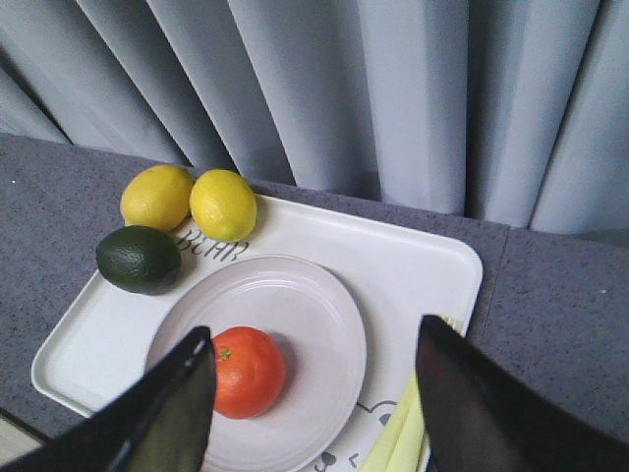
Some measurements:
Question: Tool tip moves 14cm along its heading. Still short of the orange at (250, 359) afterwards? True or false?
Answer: True

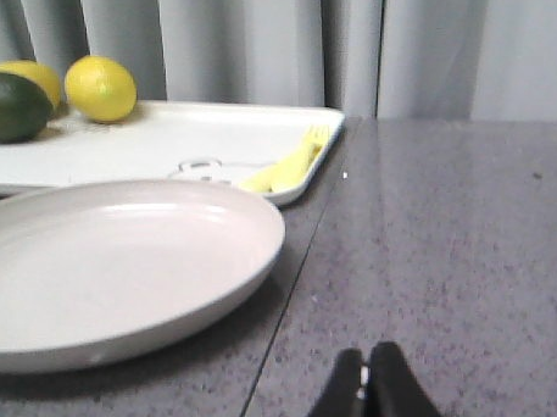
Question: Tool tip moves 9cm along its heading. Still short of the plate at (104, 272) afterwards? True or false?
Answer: True

